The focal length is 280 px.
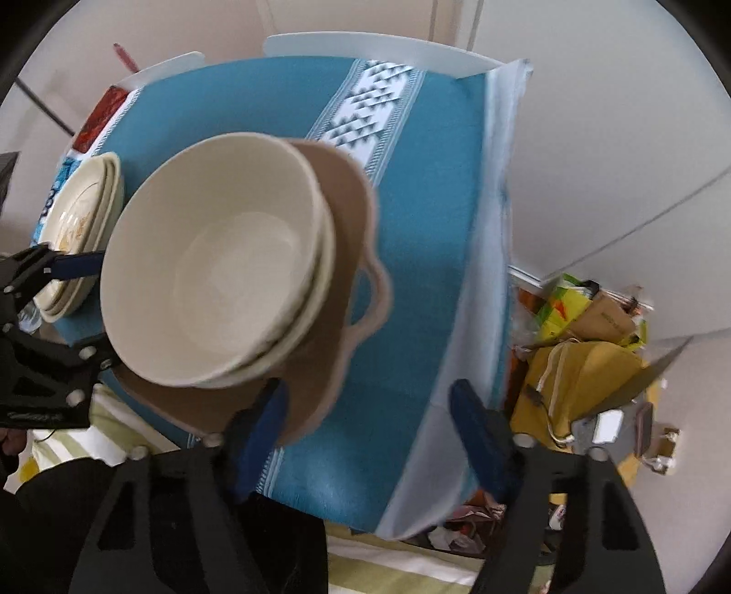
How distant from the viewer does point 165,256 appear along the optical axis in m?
0.134

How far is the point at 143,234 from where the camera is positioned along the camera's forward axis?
0.117m

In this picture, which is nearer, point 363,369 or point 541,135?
point 363,369

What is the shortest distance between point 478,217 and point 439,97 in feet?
0.459

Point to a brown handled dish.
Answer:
(352, 256)

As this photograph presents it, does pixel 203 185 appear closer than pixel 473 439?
No

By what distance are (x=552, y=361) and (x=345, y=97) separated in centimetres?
76.4

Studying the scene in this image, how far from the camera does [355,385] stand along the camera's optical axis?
174 mm

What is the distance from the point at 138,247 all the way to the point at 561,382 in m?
0.772

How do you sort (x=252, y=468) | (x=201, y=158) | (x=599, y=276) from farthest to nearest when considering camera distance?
(x=599, y=276) > (x=201, y=158) > (x=252, y=468)

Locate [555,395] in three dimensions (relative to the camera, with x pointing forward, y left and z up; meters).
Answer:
(0.546, -0.459, -0.218)

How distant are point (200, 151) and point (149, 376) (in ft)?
0.367

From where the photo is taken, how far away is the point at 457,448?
0.470 ft

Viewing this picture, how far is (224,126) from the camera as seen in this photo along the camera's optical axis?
0.219 metres

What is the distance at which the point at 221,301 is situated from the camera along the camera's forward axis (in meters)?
0.142

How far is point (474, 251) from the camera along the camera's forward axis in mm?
174

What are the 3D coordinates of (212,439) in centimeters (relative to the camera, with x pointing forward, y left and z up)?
(7.0, 4.7, -4.1)

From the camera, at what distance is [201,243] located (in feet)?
0.481
